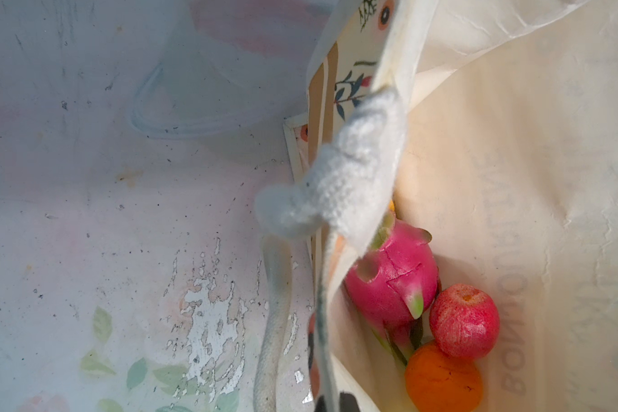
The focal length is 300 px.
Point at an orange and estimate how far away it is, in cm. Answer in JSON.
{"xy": [444, 379], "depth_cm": 24.4}
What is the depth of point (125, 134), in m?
0.301
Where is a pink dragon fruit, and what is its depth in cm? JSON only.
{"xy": [392, 281], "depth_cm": 23.7}
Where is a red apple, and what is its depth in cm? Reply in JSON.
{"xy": [465, 318], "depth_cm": 24.7}
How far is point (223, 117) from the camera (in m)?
0.328
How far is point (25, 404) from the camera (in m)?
0.261
